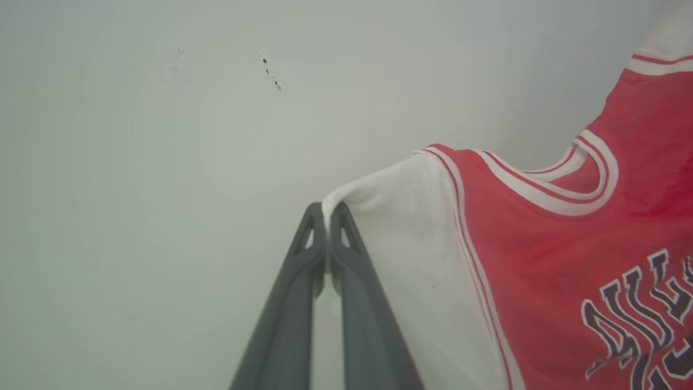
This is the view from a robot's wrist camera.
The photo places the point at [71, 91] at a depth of 29.6 cm.
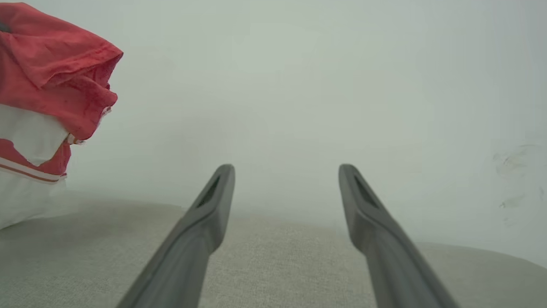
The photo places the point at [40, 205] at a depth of 38.6 cm.
